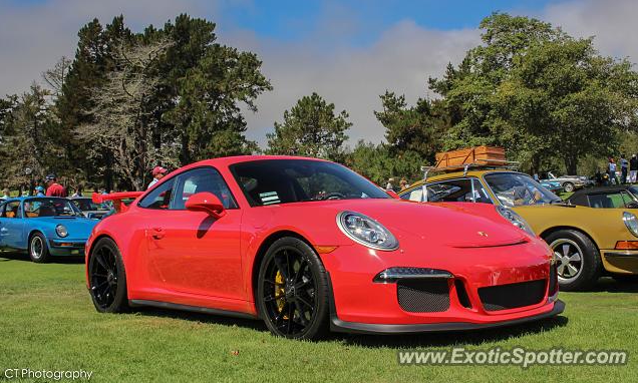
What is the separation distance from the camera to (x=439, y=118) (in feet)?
192

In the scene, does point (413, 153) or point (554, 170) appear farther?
point (554, 170)

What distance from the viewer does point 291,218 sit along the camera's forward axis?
4508 mm

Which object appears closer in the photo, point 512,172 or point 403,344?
point 403,344

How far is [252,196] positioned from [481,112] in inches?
2069

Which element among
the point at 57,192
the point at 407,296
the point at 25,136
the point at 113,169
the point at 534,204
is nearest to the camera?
the point at 407,296

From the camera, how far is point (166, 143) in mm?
55625

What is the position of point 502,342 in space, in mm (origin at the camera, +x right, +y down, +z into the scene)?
(1198, 988, 4113)

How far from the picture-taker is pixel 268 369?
3639 millimetres

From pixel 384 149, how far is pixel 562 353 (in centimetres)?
5880

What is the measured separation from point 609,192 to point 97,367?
7.47 meters

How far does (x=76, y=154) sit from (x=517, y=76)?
38758mm

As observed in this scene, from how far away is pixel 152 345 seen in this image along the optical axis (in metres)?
4.38

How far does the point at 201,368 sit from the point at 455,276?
65.5 inches

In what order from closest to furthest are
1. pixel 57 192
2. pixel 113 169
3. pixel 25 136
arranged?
1. pixel 57 192
2. pixel 113 169
3. pixel 25 136

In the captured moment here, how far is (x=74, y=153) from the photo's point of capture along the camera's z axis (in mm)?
57594

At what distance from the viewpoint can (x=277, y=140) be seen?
62781mm

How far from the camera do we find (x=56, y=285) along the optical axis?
8.49 meters

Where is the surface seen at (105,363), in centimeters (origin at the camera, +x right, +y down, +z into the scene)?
(-132, 107, 390)

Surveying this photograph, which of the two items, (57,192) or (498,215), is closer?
(498,215)

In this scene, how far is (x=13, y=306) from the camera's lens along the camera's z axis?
644 centimetres

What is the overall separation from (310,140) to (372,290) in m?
58.3

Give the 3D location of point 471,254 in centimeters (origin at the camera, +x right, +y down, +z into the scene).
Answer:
(101, 41, 414)
